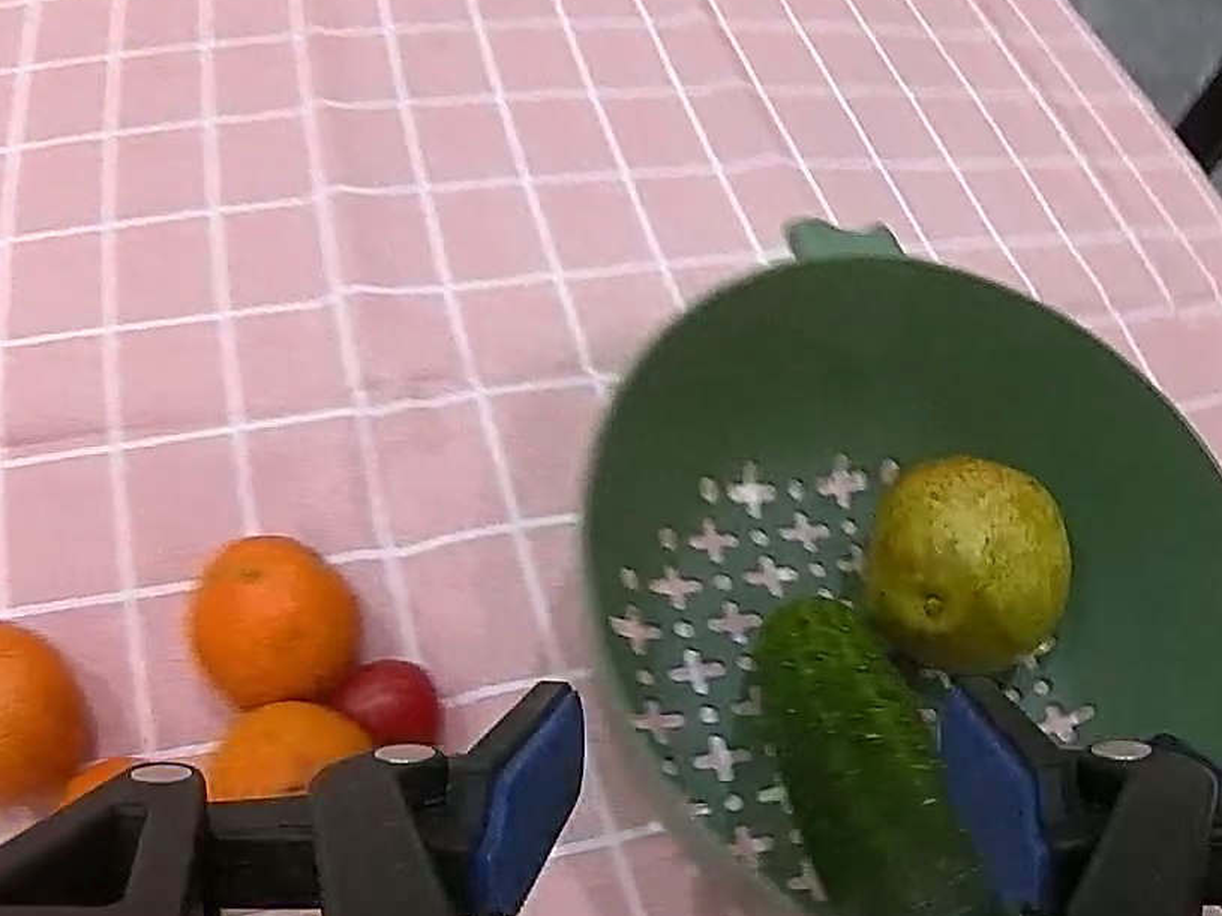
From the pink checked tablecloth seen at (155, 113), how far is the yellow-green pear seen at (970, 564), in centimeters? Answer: 33.0
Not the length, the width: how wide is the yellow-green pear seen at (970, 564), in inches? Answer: 2.4
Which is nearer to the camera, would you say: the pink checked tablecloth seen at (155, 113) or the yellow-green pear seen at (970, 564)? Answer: yellow-green pear
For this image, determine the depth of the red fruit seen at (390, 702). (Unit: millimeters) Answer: 260
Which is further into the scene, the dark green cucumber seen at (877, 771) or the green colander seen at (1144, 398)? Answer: green colander
